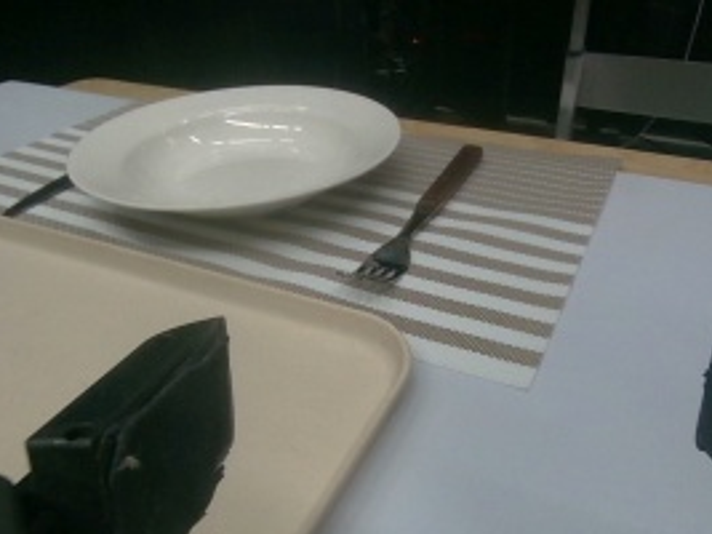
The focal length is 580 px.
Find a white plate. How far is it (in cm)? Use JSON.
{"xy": [230, 153], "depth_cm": 43.2}
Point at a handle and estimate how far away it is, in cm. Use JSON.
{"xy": [465, 161], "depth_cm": 40.9}
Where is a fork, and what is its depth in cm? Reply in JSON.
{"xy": [382, 268], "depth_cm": 31.6}
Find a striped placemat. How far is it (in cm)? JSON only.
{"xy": [476, 300], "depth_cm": 29.3}
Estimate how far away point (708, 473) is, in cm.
20.8
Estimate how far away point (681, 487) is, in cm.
20.4
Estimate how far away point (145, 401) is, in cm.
6.8
